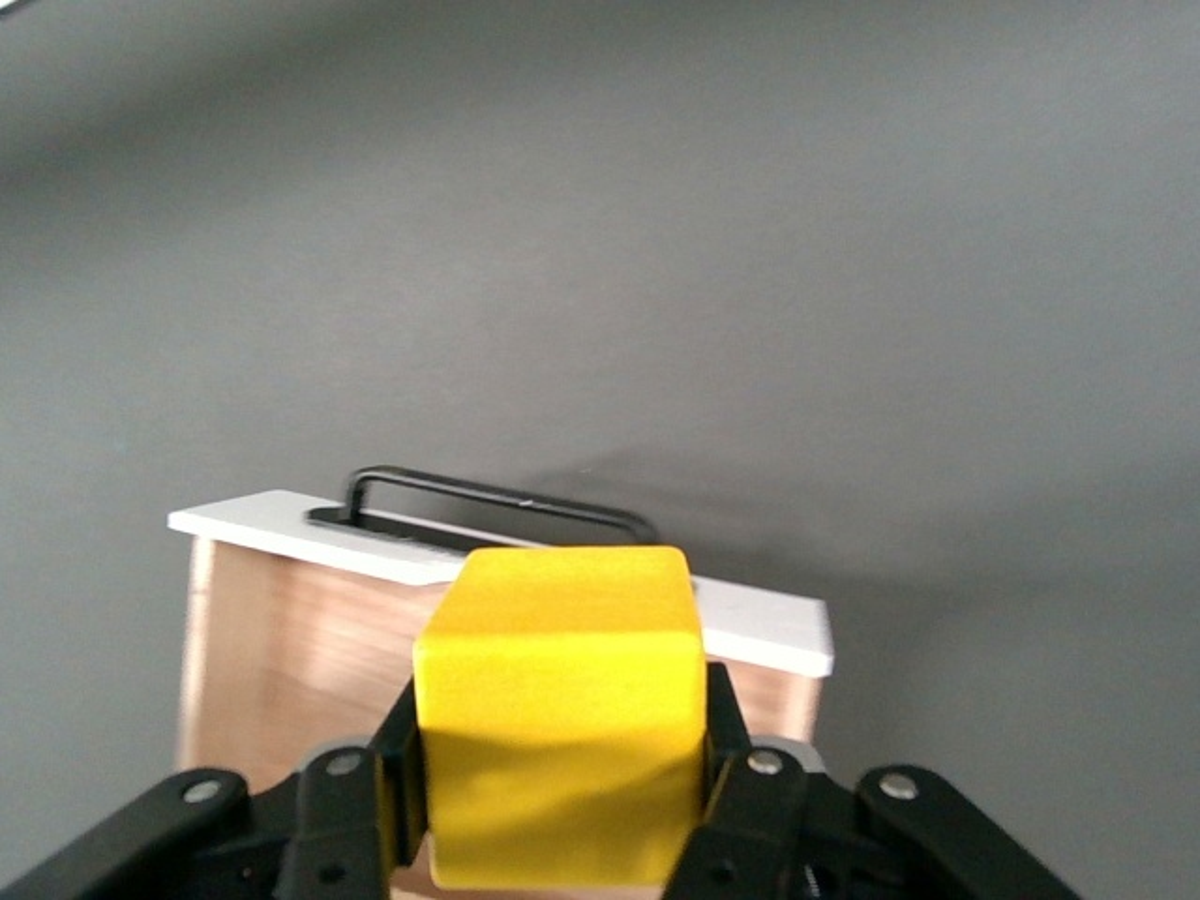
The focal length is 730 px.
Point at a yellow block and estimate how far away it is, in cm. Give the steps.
Pixel: (559, 657)
Edge pixels: (419, 717), (704, 717)
Size in pixels = 704 - 419 = 285 px
Real size: about 5.0 cm
Depth = focal length * real size / size in pixels = 730 * 5.0 / 285 = 12.8 cm
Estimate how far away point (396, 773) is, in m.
0.124
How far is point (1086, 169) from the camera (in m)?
0.407
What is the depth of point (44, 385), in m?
0.592
